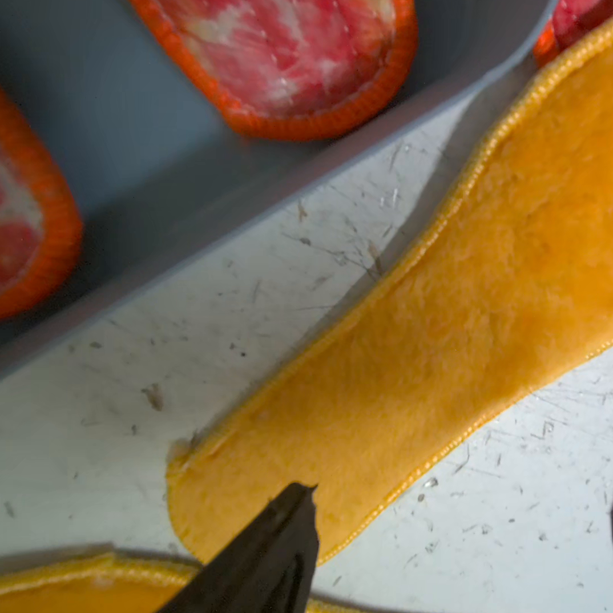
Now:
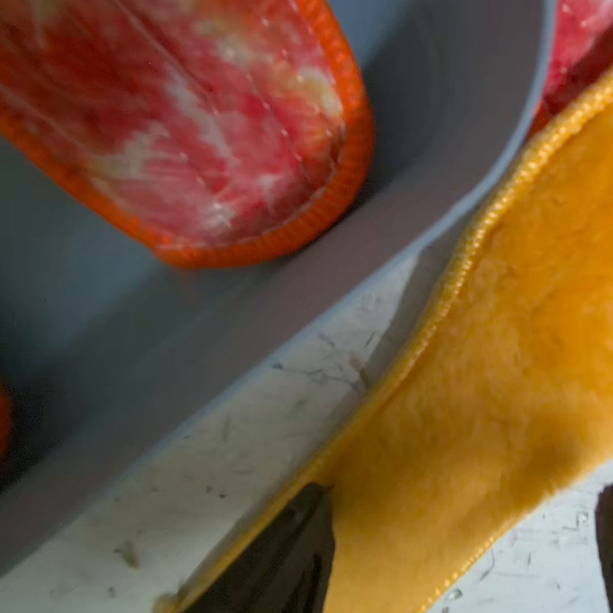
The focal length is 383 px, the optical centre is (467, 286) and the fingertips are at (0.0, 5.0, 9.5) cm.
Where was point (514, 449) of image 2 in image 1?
[499, 342]
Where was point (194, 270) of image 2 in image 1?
[254, 137]
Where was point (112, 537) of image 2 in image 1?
[142, 377]
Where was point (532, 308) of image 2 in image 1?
[528, 214]
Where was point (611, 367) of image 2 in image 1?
[586, 278]
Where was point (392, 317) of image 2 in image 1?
[408, 214]
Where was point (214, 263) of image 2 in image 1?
[271, 133]
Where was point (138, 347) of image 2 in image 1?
[193, 201]
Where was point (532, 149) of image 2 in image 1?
[543, 76]
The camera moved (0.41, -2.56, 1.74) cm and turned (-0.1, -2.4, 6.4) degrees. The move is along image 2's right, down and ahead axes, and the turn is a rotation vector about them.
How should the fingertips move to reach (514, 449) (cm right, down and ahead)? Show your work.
Same point in image 1: (499, 342)
Lens distortion: small
Without the rotation = (499, 342) rotated by (0.1, 2.4, -6.4) degrees = (521, 337)
Parallax in y = 337 - 449 = -112 px
Pixels from centre = 337 - 286 = 51 px
Depth = (focal length × move down - pixels from centre × move ahead) / parallax = (383 × (-2.56) - 51 × 1.74) / (-112) = (-980.48 - 88.74) / (-112) = -1069.22 / (-112) = 9.5 cm
Right of the camera ≈ 1.2 cm
Down from the camera ≈ 3.8 cm
From the fingertips = (right, down, depth) - fingertips = (1.2, 3.8, 9.5) - (0.0, 5.0, 9.5) = (1.2, -1.2, 0.0) cm
Would the fingertips close on that exact spot? maybe
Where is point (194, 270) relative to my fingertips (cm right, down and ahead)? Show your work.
Same point in image 1: (254, 137)
Lens distortion: small, but non-square pixels can throw off triangulation
Depth by eye ≈ 8.2 cm
Right of the camera = (x - centre x) × depth / focal length = (194 - 467) × 8.2 / 383 = -5.8 cm
Down from the camera = (y - centre y) × depth / focal length = (270 - 286) × 8.2 / 383 = -0.3 cm
From the fingertips = (right, down, depth) - fingertips = (-5.8, -0.3, 8.2) - (0.0, 5.0, 9.5) = (-5.8, -5.3, -1.3) cm
Would the fingertips close on that exact spot? no
